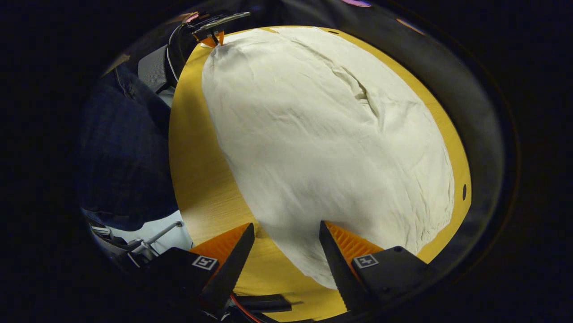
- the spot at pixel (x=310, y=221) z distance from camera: 5.4 inches
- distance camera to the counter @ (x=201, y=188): 6.1 inches
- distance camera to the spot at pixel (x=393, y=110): 6.6 inches
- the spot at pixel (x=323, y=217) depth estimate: 5.4 inches
